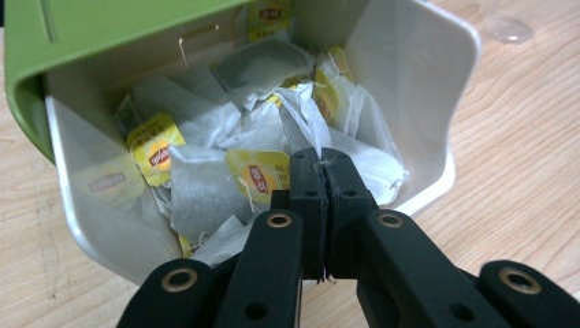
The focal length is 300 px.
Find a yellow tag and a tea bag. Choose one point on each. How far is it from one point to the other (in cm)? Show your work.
Yellow tag: pixel (259, 167), depth ≈ 12.9 cm
Tea bag: pixel (208, 200), depth ≈ 13.8 cm
Difference in the image plane ≈ 2.9 cm
Depth difference = 13.8 − 12.9 = 0.9 cm
Distance = √(difference in the image plane² + depth difference²) = √(2.9² + 0.9²) = 3.0 cm
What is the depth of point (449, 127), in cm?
13.0
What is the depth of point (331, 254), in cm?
8.3
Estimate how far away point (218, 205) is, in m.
0.140
